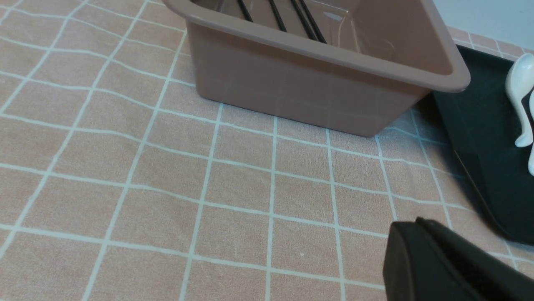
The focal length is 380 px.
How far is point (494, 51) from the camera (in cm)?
56.4
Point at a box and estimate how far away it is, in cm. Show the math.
Location: (300, 79)
Opposite edges: (194, 68), (467, 68)
Size in pixels = 467 − 194 = 273 px
Actual size ≈ 20.5 cm
Depth = focal length × actual size ÷ size in pixels = 380 × 20.5 ÷ 273 = 28.5 cm
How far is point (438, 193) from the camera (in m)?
0.311
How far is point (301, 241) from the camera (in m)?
0.245
